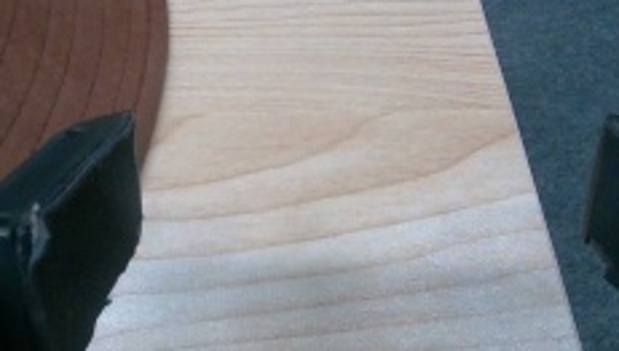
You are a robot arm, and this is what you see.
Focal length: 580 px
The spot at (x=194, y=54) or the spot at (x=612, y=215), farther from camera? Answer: spot at (x=194, y=54)
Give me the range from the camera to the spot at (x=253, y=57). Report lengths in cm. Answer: 18.5
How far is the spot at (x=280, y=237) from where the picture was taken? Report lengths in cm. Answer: 14.4
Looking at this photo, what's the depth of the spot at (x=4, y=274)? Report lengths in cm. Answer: 6.5
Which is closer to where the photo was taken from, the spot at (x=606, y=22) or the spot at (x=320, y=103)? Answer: spot at (x=320, y=103)
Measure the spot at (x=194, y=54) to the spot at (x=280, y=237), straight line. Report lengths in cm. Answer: 7.5
